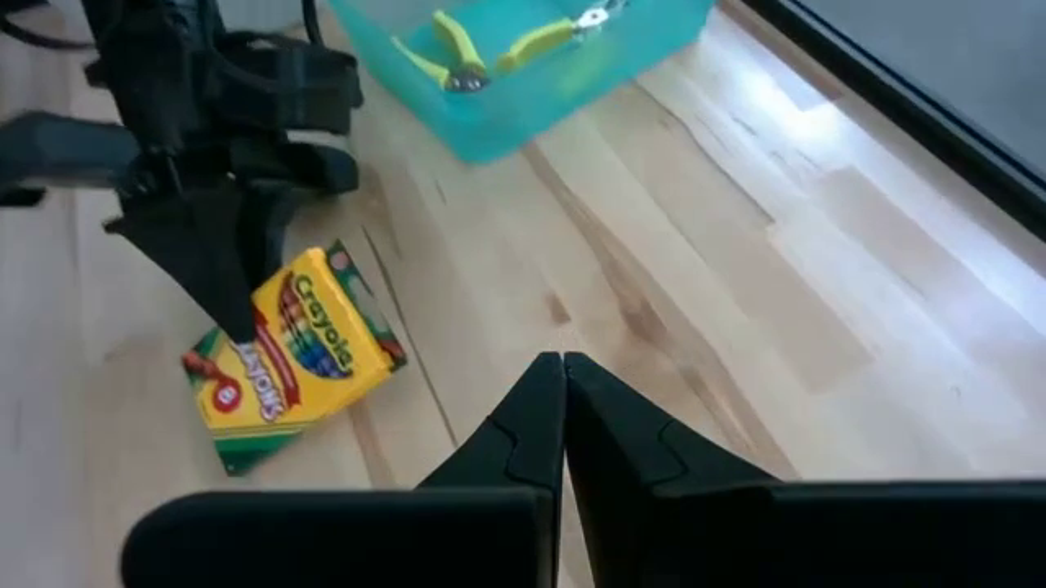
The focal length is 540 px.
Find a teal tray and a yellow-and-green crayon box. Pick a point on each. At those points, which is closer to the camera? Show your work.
Teal tray: at (484, 121), depth ≈ 34.1 cm
Yellow-and-green crayon box: at (273, 383), depth ≈ 26.1 cm
Depths: 26.1 < 34.1
Closer: yellow-and-green crayon box
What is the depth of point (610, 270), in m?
0.318
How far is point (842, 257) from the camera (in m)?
0.315
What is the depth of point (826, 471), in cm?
25.4
